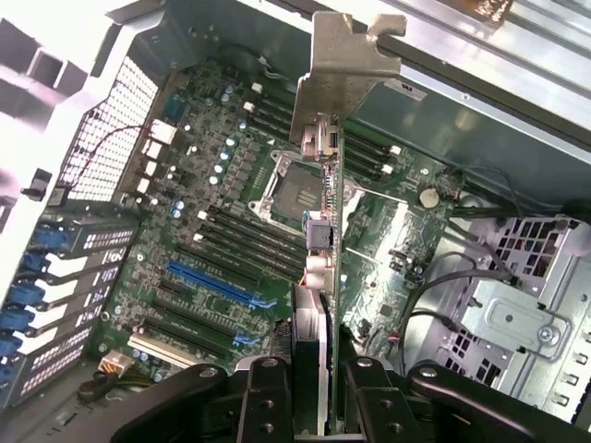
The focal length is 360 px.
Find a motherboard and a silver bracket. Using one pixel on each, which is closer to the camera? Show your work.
Motherboard: at (216, 258), depth ≈ 36.6 cm
Silver bracket: at (505, 317), depth ≈ 29.6 cm
Depths: 29.6 < 36.6
Closer: silver bracket
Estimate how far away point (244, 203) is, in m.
0.367
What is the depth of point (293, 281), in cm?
36.6
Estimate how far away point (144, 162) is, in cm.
34.6
